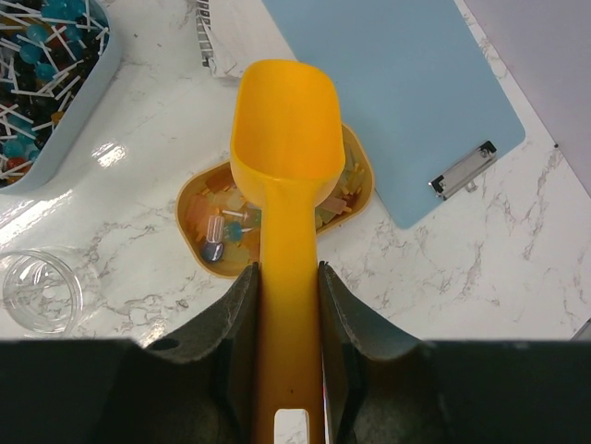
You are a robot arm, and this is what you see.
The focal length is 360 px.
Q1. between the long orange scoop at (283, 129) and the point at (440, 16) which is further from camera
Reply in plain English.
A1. Of the pair the long orange scoop at (283, 129) and the point at (440, 16), the one farther out is the point at (440, 16).

